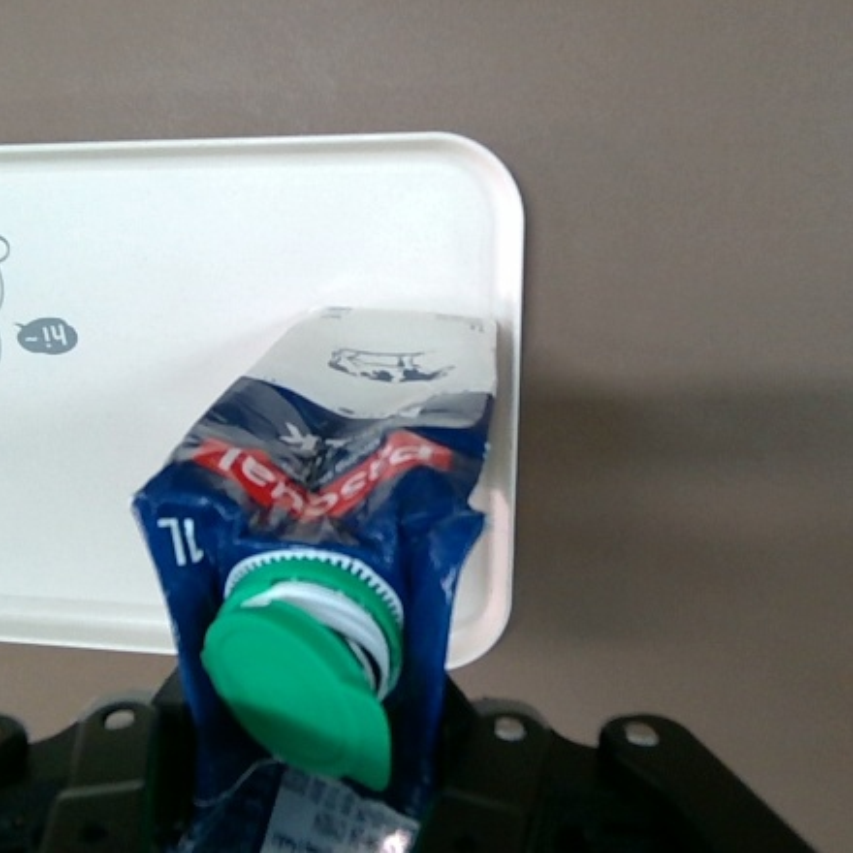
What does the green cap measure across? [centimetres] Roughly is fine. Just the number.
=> 3
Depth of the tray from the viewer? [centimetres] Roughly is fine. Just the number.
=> 32
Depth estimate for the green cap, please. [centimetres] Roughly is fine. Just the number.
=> 11
